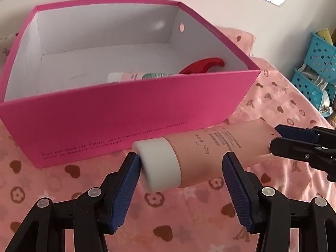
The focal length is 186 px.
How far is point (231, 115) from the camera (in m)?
0.30
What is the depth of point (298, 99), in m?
0.42
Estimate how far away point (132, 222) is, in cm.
15.5
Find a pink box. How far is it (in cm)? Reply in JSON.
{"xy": [121, 107], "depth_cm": 15.7}
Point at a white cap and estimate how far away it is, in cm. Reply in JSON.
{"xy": [159, 164], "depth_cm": 11.3}
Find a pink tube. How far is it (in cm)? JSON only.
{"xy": [211, 150], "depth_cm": 13.1}
